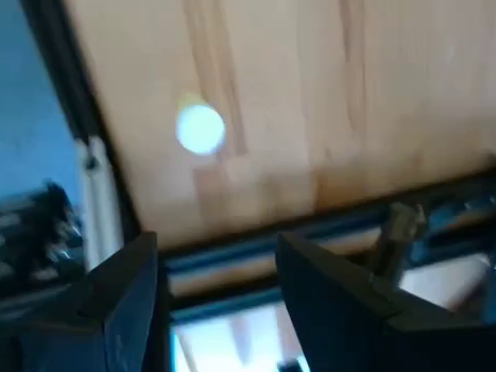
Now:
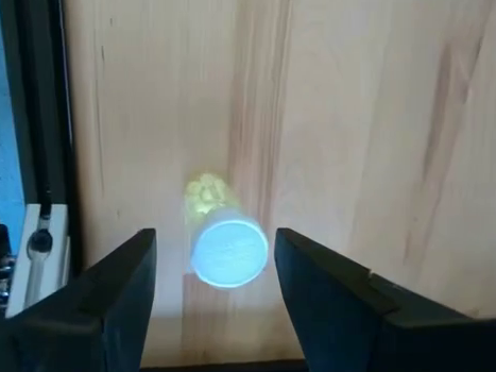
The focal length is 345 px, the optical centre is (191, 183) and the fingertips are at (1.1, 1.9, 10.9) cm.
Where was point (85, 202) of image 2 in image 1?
[112, 134]
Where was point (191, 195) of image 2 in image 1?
[181, 107]
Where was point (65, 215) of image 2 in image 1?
[101, 143]
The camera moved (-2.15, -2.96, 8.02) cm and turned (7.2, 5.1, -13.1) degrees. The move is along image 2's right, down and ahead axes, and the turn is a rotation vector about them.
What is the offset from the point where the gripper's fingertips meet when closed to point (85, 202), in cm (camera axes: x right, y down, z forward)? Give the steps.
In image 1: (112, 134)
Lens distortion: small
Without the rotation = (112, 134) rotated by (-7.2, -5.1, 13.1) degrees = (89, 156)
Shift in y = 156 - 202 = -46 px
Pixels from centre = 156 - 183 = -27 px
Depth = (focal length * move down - pixels from centre * move ahead) / shift = (345 * (-2.96) - (-27) * 8.02) / (-46) = (-1021.2 - (-216.54)) / (-46) = -804.66 / (-46) = 17.5 cm
Right of the camera = (x - centre x) * depth / focal length = (85 - 191) * 17.5 / 345 = -5.4 cm
Down from the camera = (y - centre y) * depth / focal length = (202 - 183) * 17.5 / 345 = 1.0 cm
From the fingertips = (right, down, depth) - fingertips = (-5.4, 1.0, 17.5) - (1.1, 1.9, 10.9) = (-6.5, -0.9, 6.6) cm
Between the fingers? no
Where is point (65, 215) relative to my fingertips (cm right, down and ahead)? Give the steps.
In image 1: (101, 143)
Lens distortion: small
Without the rotation = (101, 143) rotated by (-7.2, -5.1, 13.1) degrees = (75, 163)
Shift in y = 163 - 215 = -52 px
Pixels from centre = 163 - 183 = -20 px
Depth = (focal length * move down - pixels from centre * move ahead) / shift = (345 * (-2.96) - (-20) * 8.02) / (-52) = (-1021.2 - (-160.4)) / (-52) = -860.8 / (-52) = 16.6 cm
Right of the camera = (x - centre x) * depth / focal length = (65 - 191) * 16.6 / 345 = -6.1 cm
Down from the camera = (y - centre y) * depth / focal length = (215 - 183) * 16.6 / 345 = 1.5 cm
From the fingertips = (right, down, depth) - fingertips = (-6.1, 1.5, 16.6) - (1.1, 1.9, 10.9) = (-7.2, -0.4, 5.7) cm
Between the fingers? no
